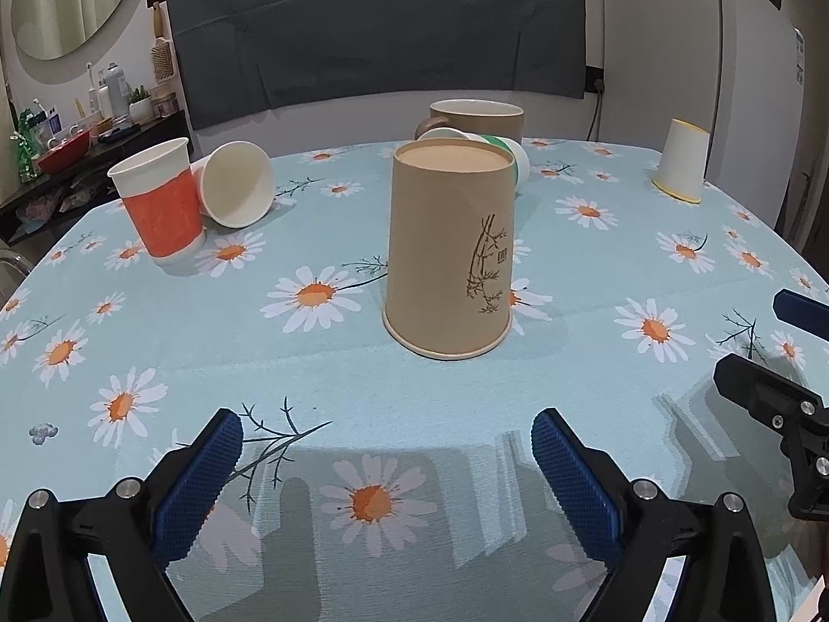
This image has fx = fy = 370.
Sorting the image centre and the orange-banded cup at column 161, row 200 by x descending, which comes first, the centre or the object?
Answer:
The centre.
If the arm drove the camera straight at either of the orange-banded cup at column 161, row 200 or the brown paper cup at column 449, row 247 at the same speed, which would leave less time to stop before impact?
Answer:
The brown paper cup.
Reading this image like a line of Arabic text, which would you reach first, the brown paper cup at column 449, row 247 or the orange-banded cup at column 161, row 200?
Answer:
The brown paper cup.
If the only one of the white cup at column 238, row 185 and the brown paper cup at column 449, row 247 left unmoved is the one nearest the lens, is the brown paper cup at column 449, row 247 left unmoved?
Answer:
Yes.
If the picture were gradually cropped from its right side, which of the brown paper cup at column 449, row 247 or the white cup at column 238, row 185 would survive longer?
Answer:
The white cup.
